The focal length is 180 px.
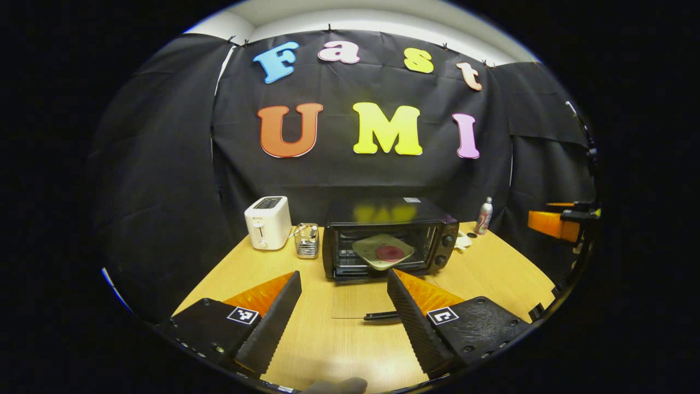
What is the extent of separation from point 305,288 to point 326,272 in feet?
0.225

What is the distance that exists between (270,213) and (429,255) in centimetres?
44.4

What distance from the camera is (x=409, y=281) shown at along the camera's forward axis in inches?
4.63

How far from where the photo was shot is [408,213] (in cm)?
39.0

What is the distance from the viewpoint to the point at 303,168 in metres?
0.705

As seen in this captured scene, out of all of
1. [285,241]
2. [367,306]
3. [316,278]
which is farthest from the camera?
[285,241]

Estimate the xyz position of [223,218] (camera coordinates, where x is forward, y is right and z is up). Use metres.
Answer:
(0.678, -0.601, -0.091)

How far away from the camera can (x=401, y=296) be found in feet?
0.343

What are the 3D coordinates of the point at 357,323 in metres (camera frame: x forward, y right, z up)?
(0.264, 0.015, -0.270)

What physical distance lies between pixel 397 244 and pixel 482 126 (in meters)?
0.864

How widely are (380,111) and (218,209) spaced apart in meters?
0.899

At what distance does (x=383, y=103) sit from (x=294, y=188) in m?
0.591

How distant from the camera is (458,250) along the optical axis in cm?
47.7

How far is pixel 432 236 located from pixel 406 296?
309 millimetres

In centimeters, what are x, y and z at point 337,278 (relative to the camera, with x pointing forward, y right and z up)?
(37.2, -2.8, -20.5)

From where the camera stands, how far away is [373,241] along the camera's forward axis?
0.470 metres

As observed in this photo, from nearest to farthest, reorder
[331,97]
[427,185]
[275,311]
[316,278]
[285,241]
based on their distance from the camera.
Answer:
[275,311] < [316,278] < [285,241] < [331,97] < [427,185]

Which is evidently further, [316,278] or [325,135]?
[325,135]

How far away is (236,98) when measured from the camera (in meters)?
0.551

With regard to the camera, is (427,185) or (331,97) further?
(427,185)

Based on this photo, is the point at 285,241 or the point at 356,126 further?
the point at 356,126

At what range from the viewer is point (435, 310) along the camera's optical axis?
6.9 cm

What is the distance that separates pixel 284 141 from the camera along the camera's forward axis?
0.664 meters
